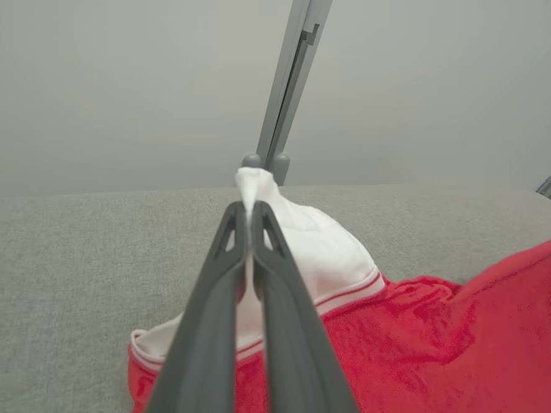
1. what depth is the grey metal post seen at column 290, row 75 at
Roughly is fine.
545mm
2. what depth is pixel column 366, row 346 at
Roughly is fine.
219mm
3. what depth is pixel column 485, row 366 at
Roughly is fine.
227mm
